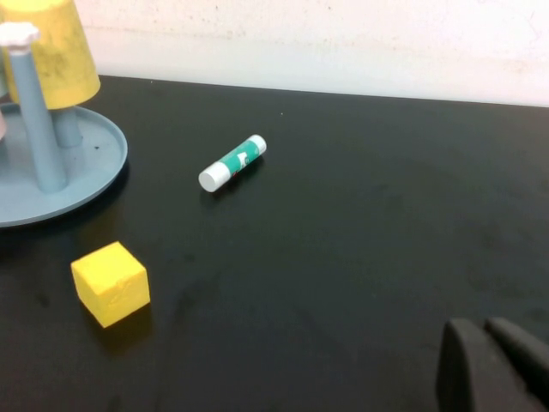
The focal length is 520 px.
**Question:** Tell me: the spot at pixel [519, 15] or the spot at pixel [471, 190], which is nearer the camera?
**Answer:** The spot at pixel [471, 190]

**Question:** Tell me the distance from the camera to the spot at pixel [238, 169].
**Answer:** 49.1 cm

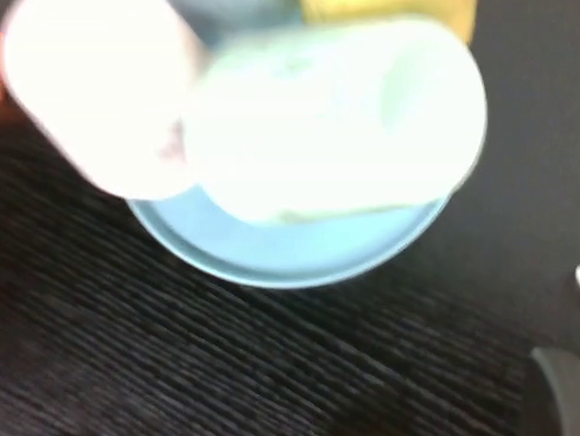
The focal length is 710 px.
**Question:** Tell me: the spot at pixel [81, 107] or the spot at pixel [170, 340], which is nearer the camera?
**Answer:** The spot at pixel [81, 107]

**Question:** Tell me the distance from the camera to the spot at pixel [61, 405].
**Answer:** 36.2 cm

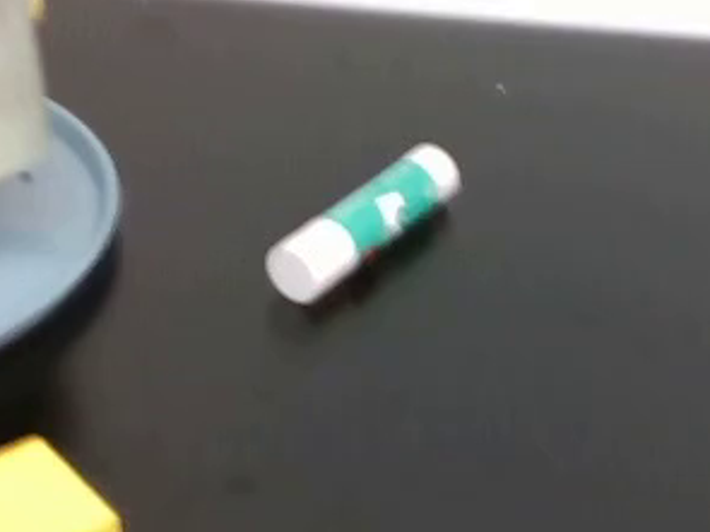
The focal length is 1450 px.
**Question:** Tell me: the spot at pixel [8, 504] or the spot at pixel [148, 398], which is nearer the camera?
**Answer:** The spot at pixel [8, 504]

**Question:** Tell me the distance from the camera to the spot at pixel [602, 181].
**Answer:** 54.6 cm

